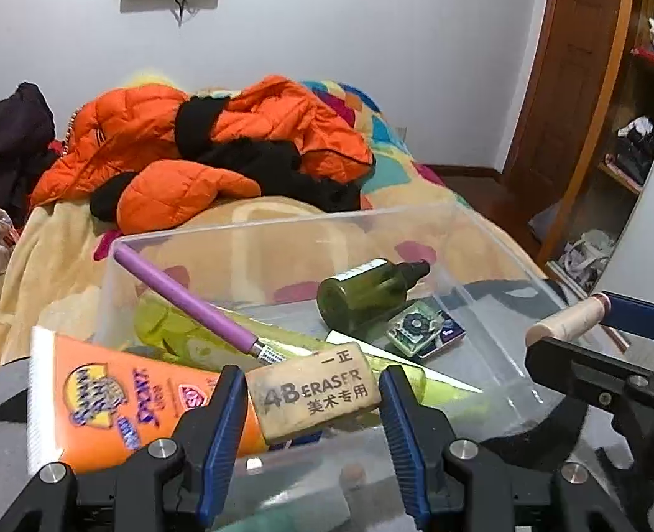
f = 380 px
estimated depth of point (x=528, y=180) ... 2.176 m
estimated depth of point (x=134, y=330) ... 0.209 m
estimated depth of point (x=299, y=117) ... 0.706 m
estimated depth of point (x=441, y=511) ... 0.062 m
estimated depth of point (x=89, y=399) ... 0.108 m
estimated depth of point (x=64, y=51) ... 1.133 m
